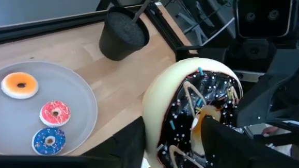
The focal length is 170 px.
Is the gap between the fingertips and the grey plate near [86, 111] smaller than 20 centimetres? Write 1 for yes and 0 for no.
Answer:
0
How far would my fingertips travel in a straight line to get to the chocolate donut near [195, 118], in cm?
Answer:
Estimated at 1.8 centimetres.
